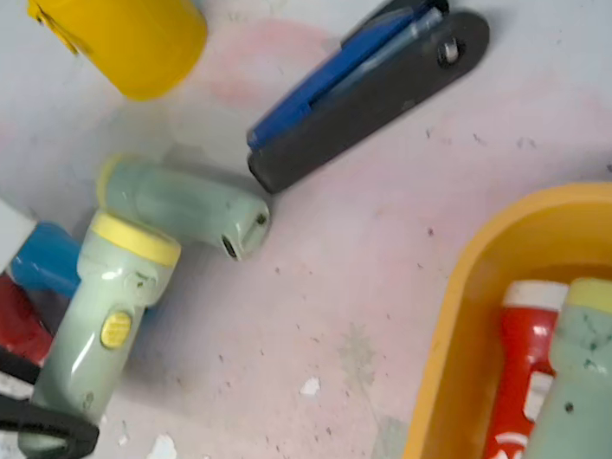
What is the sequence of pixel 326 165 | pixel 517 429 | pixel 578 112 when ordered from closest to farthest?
1. pixel 517 429
2. pixel 578 112
3. pixel 326 165

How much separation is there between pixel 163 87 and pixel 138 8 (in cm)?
6.9

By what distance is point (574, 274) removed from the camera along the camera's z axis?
0.929 ft

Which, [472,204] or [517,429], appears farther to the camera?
[472,204]

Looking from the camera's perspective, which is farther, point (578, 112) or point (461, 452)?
point (578, 112)

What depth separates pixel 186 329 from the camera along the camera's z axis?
37.7cm

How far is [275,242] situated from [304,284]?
3.7cm

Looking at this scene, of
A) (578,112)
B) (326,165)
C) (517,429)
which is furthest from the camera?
(326,165)

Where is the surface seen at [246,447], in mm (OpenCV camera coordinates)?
(-35, 117, 329)

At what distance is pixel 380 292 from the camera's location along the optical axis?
34.0 centimetres

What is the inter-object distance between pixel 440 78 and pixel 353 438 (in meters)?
0.205

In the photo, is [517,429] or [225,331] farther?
[225,331]

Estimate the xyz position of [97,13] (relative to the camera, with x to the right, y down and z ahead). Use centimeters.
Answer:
(-14.7, -14.0, 40.6)

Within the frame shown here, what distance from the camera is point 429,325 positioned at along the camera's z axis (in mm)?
321

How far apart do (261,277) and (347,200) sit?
0.233 ft

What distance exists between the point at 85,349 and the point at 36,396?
0.033 m

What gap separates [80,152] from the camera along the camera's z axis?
1.602 feet

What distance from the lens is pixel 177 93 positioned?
47.3cm

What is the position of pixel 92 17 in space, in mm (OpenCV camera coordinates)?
(-151, -138, 407)

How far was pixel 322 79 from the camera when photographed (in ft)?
1.238

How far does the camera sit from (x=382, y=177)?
1.217ft

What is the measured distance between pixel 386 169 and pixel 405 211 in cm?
3.2

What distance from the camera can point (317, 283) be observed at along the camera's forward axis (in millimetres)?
356
